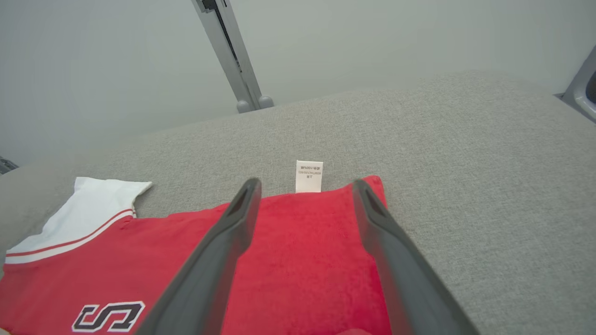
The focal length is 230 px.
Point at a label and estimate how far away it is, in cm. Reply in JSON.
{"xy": [309, 169], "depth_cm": 22.9}
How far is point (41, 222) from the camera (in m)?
0.286
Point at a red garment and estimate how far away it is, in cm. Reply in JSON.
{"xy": [307, 291], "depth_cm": 17.2}
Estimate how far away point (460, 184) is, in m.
0.213
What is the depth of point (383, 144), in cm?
26.3
